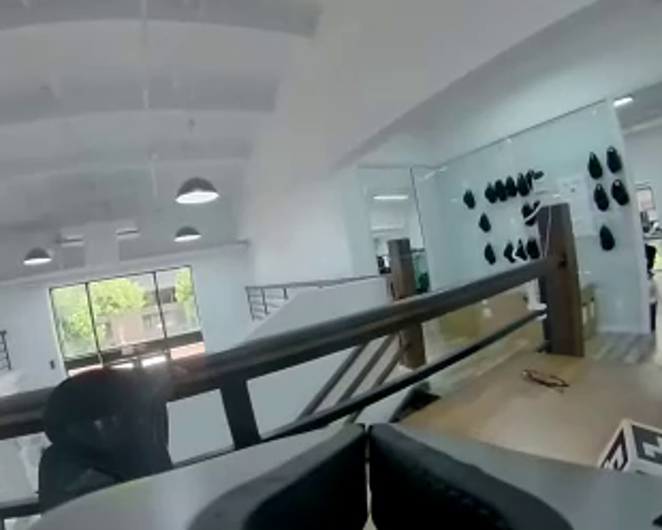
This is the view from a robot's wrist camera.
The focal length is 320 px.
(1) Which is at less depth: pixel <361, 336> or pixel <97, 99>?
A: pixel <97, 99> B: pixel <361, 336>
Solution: B
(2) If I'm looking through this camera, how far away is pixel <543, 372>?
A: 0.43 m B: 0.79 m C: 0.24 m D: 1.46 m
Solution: B
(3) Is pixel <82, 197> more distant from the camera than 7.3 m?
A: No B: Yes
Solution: A
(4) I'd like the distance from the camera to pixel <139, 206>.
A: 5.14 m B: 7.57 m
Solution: A
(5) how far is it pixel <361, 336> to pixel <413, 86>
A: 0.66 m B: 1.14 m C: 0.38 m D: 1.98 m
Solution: D
